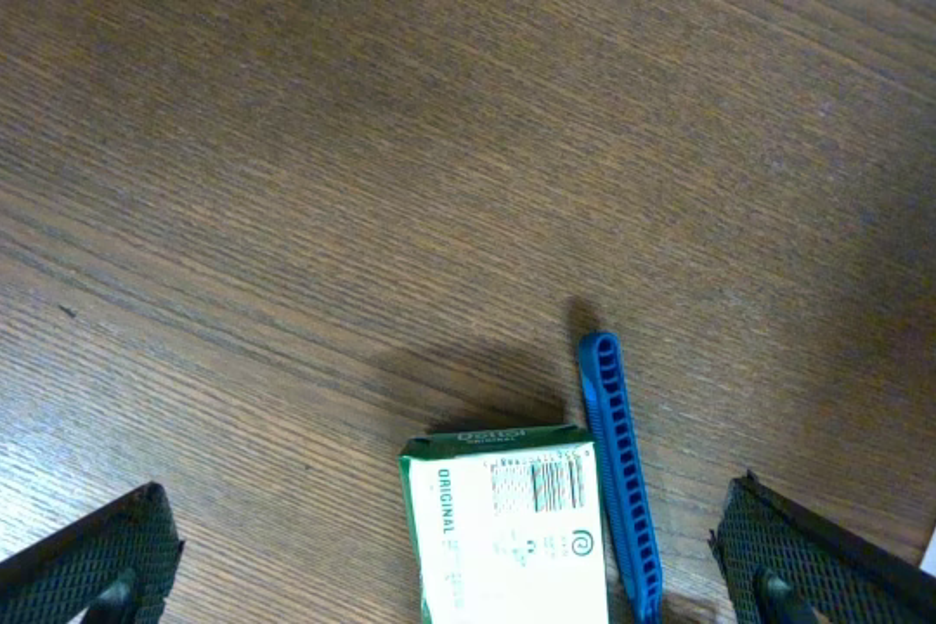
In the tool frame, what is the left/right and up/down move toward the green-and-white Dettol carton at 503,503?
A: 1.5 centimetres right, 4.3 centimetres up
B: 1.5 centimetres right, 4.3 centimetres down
B
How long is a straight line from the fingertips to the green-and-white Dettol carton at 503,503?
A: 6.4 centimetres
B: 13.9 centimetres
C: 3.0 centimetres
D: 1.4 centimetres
A
